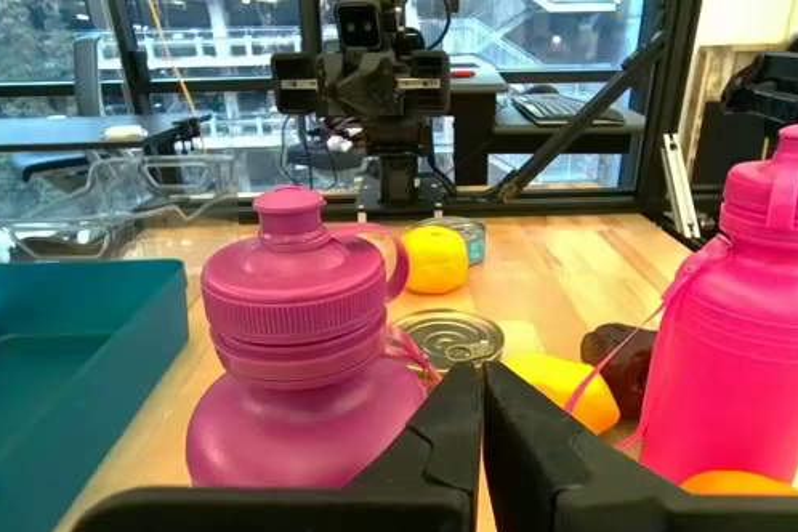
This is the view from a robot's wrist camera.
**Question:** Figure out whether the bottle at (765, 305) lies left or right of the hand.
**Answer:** right

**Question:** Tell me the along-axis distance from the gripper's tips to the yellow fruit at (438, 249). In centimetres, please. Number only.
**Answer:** 37.8

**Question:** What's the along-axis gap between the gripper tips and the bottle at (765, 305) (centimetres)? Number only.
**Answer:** 11.4

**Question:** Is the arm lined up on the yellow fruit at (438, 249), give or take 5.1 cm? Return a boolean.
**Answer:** False

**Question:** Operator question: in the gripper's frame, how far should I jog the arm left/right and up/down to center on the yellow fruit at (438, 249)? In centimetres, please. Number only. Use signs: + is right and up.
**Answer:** 0.3, -7.3

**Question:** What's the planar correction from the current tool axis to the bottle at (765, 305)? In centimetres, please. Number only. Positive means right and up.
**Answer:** 14.0, -2.7

